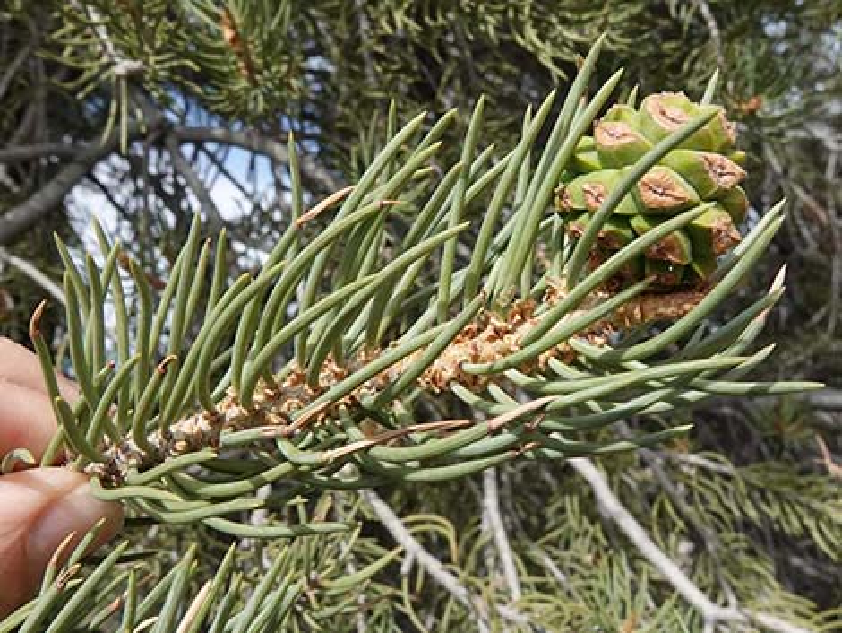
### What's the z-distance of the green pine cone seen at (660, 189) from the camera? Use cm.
24.3 cm or so.

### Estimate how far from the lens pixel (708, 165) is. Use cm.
Depth: 24.4 cm.

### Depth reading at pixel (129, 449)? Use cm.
Depth: 26.3 cm.

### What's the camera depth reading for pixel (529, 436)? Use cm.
Close to 24.6 cm.

